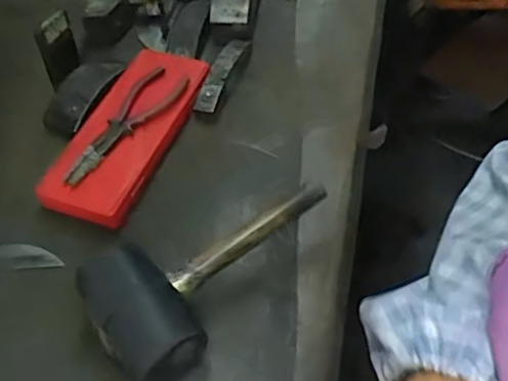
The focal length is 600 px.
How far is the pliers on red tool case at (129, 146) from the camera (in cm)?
68.9
